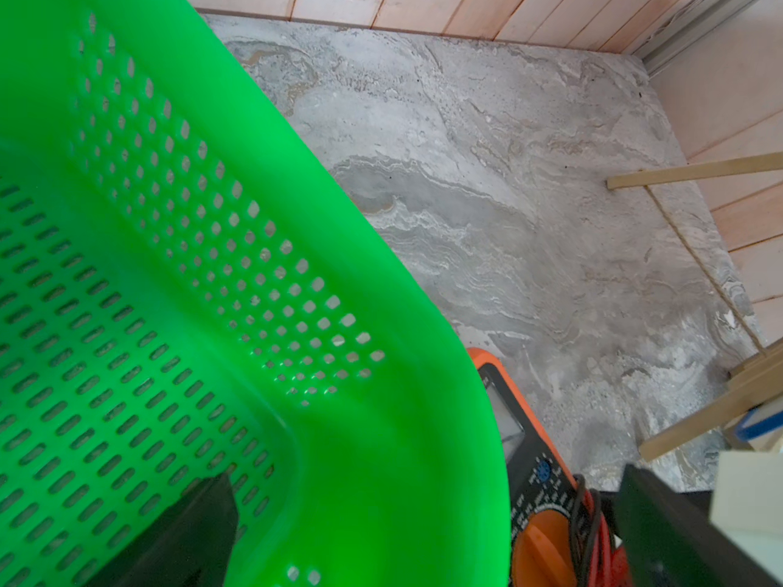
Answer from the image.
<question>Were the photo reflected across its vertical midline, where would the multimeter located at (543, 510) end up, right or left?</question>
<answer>left</answer>
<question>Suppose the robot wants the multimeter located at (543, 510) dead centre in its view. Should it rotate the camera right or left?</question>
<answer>right</answer>
